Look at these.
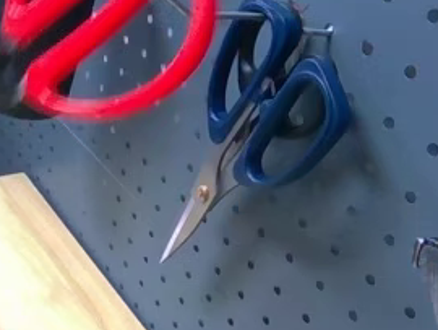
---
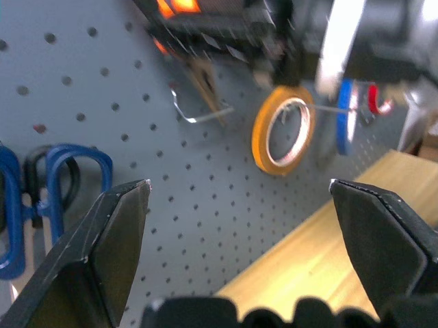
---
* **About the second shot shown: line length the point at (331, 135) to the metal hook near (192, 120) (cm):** 24.9
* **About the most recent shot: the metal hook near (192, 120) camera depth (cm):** 24.0
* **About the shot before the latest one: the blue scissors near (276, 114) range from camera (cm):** 29.4
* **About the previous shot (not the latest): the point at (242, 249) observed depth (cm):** 37.1
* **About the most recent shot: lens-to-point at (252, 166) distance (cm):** 31.3
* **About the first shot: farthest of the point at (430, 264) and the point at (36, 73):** point at (36, 73)
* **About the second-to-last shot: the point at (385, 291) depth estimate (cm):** 29.9
